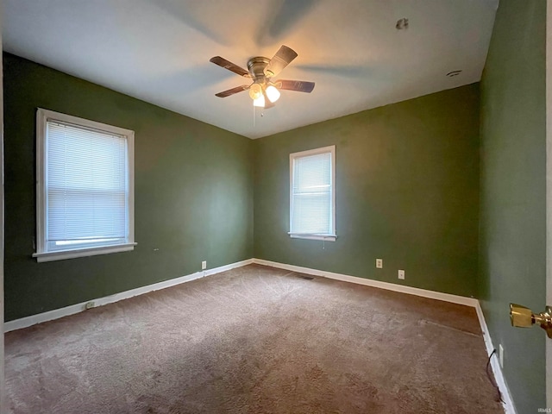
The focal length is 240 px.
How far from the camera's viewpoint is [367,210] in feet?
11.8

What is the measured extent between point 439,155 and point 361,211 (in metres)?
1.20

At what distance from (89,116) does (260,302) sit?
9.69 ft

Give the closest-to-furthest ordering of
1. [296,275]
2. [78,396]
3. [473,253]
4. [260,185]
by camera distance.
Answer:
[78,396] → [473,253] → [296,275] → [260,185]

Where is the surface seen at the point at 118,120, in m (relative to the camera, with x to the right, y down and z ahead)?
(-1.97, -1.09, 3.05)

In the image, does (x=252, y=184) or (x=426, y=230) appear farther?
(x=252, y=184)

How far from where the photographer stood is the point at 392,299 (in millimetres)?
3033

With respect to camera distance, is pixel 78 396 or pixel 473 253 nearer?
pixel 78 396

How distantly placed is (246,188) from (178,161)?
152 centimetres

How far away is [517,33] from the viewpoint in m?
1.32

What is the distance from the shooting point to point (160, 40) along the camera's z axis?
2111 mm

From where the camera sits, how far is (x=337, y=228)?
12.7 feet

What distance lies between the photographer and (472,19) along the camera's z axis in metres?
1.87

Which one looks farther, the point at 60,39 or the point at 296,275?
the point at 296,275

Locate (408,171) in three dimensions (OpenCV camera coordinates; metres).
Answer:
(1.78, -0.48, 3.26)

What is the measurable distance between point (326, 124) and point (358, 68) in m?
1.51

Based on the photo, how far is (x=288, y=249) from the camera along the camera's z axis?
4477 mm

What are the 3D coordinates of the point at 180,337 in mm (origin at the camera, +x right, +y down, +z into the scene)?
(-854, 1171, 2180)

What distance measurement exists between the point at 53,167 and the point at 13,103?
64 centimetres

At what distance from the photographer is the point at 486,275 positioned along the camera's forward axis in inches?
87.8

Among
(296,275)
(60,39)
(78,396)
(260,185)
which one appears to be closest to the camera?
(78,396)

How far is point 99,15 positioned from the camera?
1.85 m

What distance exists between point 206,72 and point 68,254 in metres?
2.45
